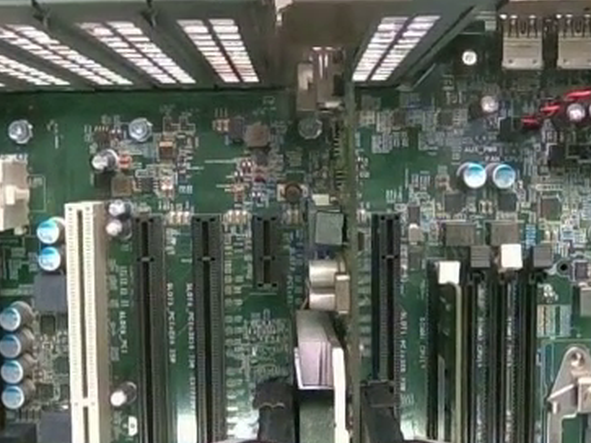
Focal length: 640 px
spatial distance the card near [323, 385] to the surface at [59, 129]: 0.137 m
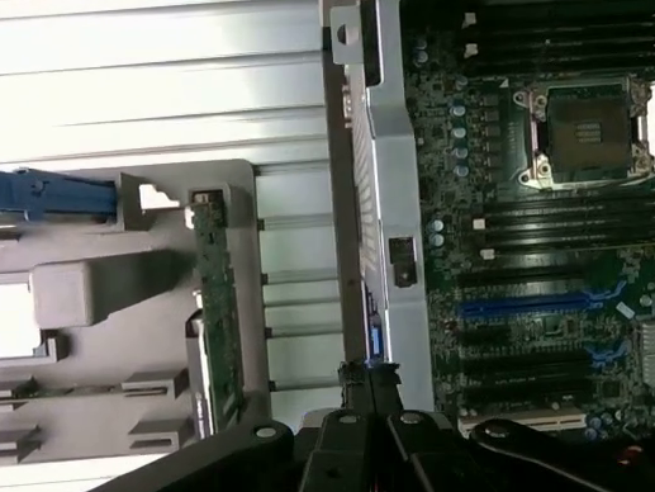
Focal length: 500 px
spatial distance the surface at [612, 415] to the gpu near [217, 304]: 0.286 m
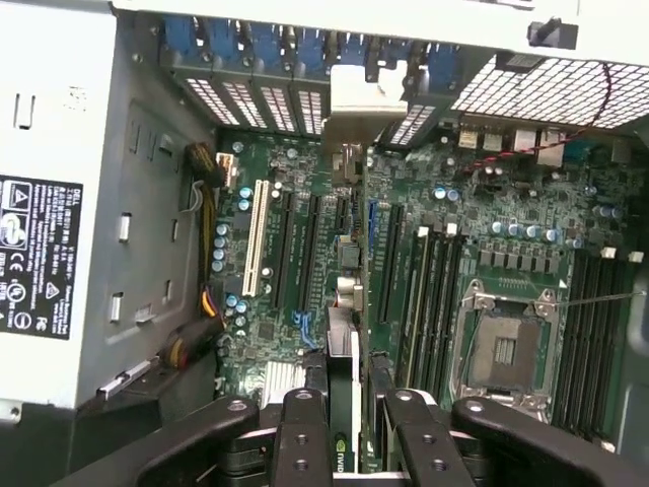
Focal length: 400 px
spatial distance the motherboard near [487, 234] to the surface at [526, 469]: 0.237 m
